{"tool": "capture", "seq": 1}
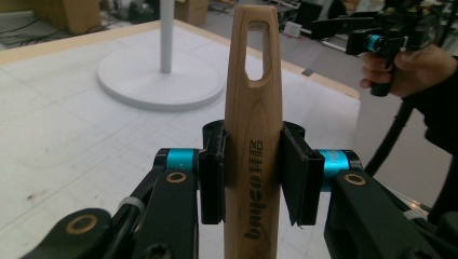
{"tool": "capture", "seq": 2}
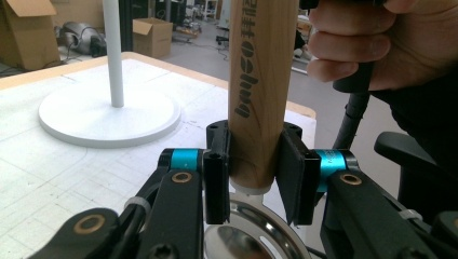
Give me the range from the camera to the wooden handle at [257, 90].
approx. 3.3in
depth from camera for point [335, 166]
approx. 3.0in
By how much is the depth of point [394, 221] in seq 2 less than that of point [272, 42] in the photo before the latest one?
0.9in
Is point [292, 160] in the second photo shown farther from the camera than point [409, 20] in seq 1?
no
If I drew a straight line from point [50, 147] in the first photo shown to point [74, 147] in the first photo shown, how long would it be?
approx. 0.9in
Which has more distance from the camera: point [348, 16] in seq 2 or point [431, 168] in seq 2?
point [431, 168] in seq 2
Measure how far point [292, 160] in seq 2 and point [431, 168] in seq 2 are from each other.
approx. 14.0in
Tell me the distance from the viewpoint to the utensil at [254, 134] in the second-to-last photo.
approx. 3.3in
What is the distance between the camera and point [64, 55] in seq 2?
approx. 84.7in
